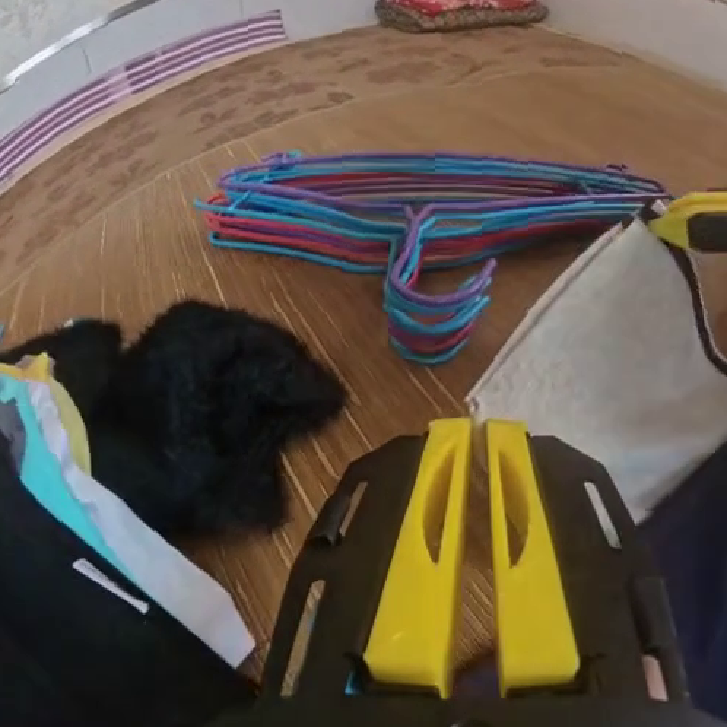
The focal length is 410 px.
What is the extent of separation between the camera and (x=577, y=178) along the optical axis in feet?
1.166

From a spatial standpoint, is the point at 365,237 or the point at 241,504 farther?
the point at 365,237

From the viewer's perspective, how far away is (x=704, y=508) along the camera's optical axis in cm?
17.8

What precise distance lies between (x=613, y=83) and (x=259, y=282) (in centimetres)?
95.5

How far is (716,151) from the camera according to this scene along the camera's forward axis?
0.515 metres

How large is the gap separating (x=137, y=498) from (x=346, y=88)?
894 millimetres

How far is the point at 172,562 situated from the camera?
0.222m

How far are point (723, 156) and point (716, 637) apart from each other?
0.788 meters

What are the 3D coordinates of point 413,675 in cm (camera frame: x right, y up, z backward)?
(0.5, -5.0, -5.5)

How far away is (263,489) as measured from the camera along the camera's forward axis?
24.9cm

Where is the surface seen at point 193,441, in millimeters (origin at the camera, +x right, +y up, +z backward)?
(-104, -43, -241)

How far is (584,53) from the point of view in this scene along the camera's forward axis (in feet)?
3.145

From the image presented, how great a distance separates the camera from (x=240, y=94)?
0.958 metres

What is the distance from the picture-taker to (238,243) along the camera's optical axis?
45.9cm

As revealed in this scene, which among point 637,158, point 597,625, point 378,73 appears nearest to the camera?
point 597,625

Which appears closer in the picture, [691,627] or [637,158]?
[691,627]

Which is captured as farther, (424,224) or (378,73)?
(378,73)

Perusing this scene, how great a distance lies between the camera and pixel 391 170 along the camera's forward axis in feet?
1.368

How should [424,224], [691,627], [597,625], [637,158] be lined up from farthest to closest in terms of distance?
[637,158] > [424,224] > [691,627] > [597,625]

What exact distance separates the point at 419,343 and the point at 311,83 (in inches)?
35.57

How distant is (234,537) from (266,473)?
0.172 ft

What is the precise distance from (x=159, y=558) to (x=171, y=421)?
0.080 metres

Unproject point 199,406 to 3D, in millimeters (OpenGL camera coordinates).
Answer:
(-101, -23, -247)
